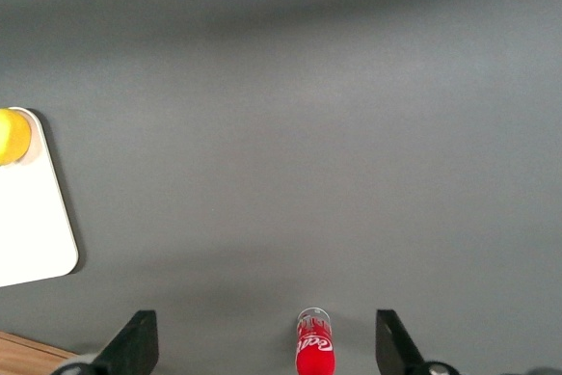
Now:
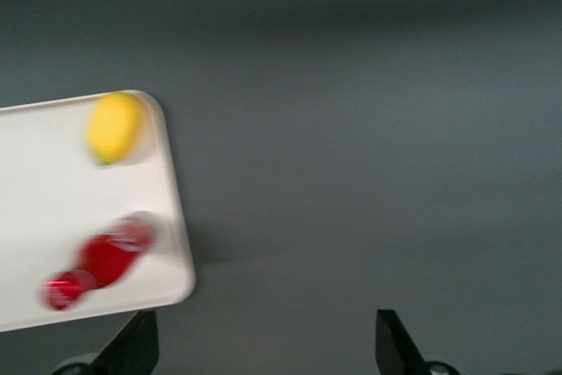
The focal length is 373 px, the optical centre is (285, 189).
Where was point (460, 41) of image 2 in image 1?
[278, 51]
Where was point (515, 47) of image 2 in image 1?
[328, 53]
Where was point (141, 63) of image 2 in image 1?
[25, 86]
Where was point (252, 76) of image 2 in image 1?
[109, 91]
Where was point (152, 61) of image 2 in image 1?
[34, 84]
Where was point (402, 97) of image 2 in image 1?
[232, 101]
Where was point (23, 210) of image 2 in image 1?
out of view
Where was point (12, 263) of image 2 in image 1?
out of view
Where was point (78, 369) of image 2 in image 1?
on the gripper
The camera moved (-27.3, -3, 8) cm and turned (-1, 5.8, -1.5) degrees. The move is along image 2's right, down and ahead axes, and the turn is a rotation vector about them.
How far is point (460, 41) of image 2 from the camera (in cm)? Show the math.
Same point in image 1: (278, 51)
Lens distortion: small
Corrected for the turn = (278, 51) rotated by (1, -5.8, 1.5) degrees = (244, 42)
Disparity in x = 244 − 460 = -216 px
Pixels from centre = 244 − 285 = -41 px
Depth = (focal length × move right − pixels from centre × move ahead) ÷ disparity = (373 × (-27.3) − (-41) × 8) ÷ (-216) = (-10182.9 − (-328)) ÷ (-216) = -9854.9 ÷ (-216) = 45.6 cm
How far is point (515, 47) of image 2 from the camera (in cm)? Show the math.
Same point in image 1: (328, 53)
Lens distortion: small
Corrected for the turn = (328, 53) rotated by (1, -5.8, 1.5) degrees = (294, 47)
Disparity in x = 294 − 515 = -221 px
Pixels from centre = 294 − 285 = 9 px
Depth = (focal length × move right − pixels from centre × move ahead) ÷ disparity = (373 × (-27.3) − 9 × 8) ÷ (-221) = (-10182.9 − 72) ÷ (-221) = -10254.9 ÷ (-221) = 46.4 cm
